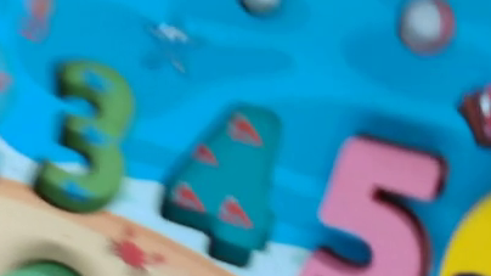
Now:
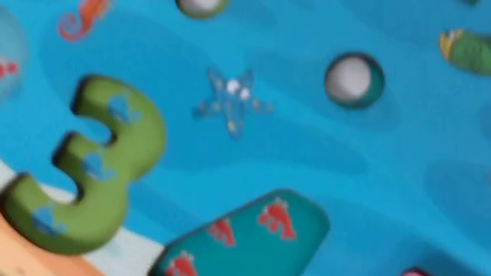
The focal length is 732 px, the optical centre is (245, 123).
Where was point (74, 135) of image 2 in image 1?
[68, 116]
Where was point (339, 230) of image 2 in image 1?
[290, 123]
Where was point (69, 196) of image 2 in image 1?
[80, 165]
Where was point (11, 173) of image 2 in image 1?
[32, 161]
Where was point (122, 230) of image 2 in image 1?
[125, 179]
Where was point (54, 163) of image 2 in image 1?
[61, 144]
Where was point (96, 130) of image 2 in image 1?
[81, 106]
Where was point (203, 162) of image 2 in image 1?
[166, 103]
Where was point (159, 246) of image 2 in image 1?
[158, 182]
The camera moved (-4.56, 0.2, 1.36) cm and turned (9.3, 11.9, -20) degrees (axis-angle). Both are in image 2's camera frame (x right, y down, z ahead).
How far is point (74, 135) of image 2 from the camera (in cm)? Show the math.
In image 1: (68, 116)
Lens distortion: small
Corrected for the turn = (68, 116) rotated by (-9.3, -11.9, 20) degrees = (-109, 144)
Parallax in x = -109 − 74 = -183 px
Pixels from centre = -109 − 245 = -354 px
Depth = (focal length × move right − pixels from centre × move ahead) / parallax = (732 × (-4.56) − (-354) × 1.36) / (-183) = (-3337.92 − (-481.44)) / (-183) = -2856.48 / (-183) = 15.6 cm
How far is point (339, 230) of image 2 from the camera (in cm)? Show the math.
In image 1: (290, 123)
Lens distortion: small
Corrected for the turn = (290, 123) rotated by (-9.3, -11.9, 20) degrees = (116, 230)
Parallax in x = 116 − 339 = -223 px
Pixels from centre = 116 − 245 = -129 px
Depth = (focal length × move right − pixels from centre × move ahead) / parallax = (732 × (-4.56) − (-129) × 1.36) / (-223) = (-3337.92 − (-175.44)) / (-223) = -3162.48 / (-223) = 14.2 cm
